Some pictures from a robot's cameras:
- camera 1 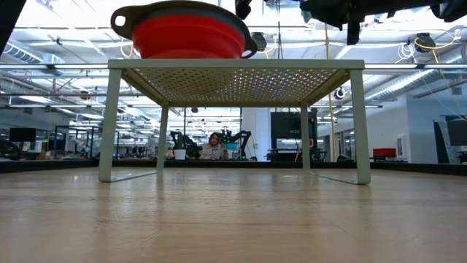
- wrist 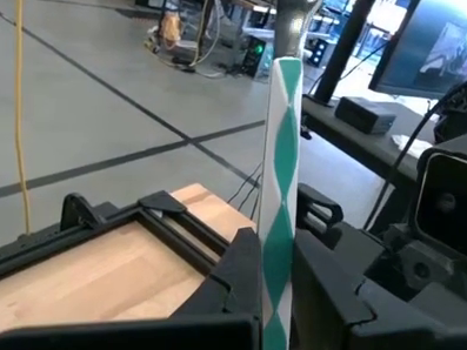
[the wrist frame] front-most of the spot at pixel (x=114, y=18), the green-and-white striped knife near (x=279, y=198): the green-and-white striped knife near (x=279, y=198)
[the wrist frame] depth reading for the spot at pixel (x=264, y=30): 5.04 metres
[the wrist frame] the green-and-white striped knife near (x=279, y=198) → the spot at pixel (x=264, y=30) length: 5.32 metres
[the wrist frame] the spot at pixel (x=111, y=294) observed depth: 0.48 metres
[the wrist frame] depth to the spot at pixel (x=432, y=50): 0.82 metres
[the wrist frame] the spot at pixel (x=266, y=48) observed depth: 4.88 metres
